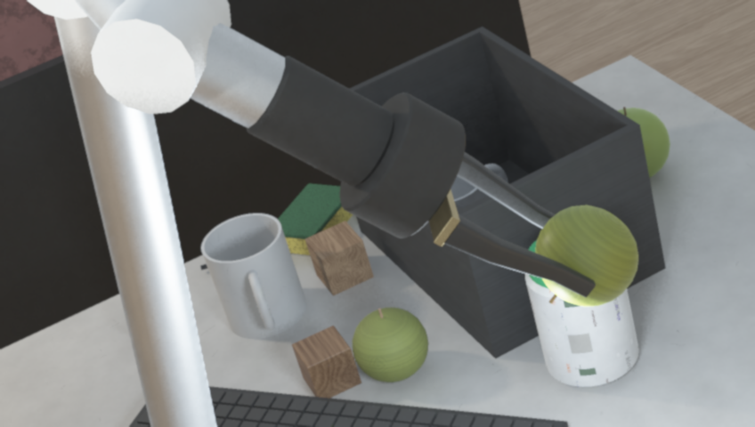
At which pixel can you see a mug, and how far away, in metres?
[256, 280], 1.609 metres

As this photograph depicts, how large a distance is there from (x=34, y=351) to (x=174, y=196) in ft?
1.448

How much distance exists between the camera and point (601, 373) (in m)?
1.468

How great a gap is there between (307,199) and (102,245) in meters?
0.425

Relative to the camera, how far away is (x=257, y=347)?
1661 millimetres

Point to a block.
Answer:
(327,363)

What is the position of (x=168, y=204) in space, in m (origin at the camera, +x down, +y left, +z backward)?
(-0.006, 0.144, -1.112)

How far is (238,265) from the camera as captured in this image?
5.318ft

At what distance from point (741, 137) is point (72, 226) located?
2.849ft

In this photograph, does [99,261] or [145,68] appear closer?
[145,68]

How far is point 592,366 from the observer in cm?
146.3

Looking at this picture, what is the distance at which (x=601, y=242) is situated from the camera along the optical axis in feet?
3.368

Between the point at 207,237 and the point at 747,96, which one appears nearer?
the point at 207,237

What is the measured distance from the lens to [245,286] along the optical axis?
5.366 ft

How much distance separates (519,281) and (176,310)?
467 millimetres

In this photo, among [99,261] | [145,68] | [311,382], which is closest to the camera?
[145,68]

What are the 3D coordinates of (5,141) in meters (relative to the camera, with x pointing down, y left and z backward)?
(-0.089, 0.463, -2.013)

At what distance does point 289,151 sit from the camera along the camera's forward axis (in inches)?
38.65

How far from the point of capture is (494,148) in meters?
1.819
